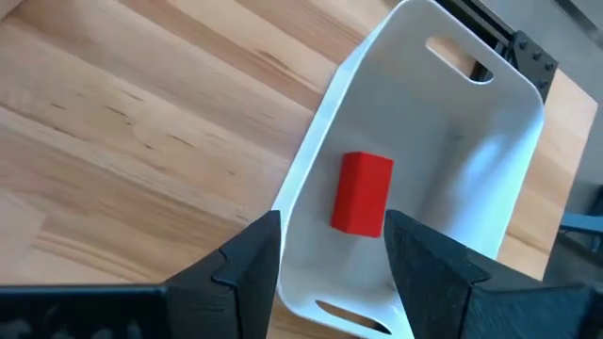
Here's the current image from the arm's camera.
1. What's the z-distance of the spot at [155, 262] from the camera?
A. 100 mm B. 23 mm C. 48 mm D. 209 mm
D. 209 mm
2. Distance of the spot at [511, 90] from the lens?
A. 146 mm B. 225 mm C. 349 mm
B. 225 mm
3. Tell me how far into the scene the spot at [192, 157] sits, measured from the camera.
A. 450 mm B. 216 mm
B. 216 mm
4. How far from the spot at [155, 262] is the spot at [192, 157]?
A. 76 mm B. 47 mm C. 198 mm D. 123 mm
A. 76 mm
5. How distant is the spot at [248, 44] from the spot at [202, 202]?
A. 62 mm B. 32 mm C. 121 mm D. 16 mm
C. 121 mm
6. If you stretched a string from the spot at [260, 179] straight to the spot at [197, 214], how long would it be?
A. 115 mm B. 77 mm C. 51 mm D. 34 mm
C. 51 mm
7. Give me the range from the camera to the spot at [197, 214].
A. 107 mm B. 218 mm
B. 218 mm
